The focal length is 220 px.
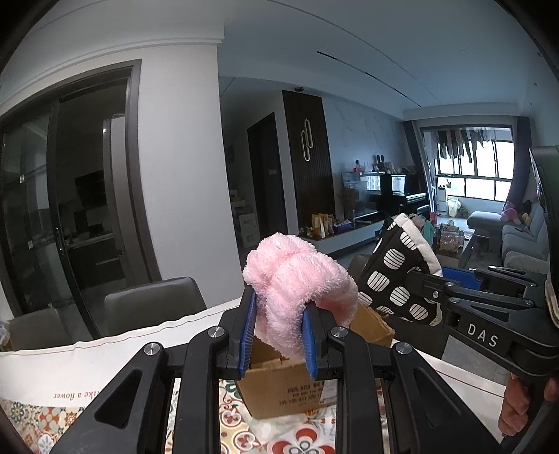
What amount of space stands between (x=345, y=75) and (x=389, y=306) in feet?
10.605

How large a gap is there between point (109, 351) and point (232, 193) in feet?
12.836

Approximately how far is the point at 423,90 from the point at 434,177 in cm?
241.8

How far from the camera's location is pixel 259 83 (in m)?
2.091

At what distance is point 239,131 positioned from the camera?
11.631ft

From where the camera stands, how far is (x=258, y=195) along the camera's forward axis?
3.607m

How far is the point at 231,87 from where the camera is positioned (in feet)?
6.845

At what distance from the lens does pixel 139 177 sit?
1.134 meters

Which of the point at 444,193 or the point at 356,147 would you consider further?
the point at 444,193

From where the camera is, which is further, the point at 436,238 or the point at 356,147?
the point at 356,147

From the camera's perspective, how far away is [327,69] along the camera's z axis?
6.870 ft

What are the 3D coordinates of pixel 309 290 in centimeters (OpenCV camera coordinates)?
(1.6, 2.6, 10.4)

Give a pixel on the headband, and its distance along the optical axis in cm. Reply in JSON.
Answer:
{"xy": [297, 283], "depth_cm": 10.7}

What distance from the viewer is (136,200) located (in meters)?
1.153

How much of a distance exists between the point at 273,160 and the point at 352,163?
1237mm

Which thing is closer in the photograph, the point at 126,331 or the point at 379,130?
the point at 126,331

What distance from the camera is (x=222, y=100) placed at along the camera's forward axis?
7.933 ft

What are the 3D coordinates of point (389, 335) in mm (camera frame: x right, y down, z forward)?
(160, 139, 255)
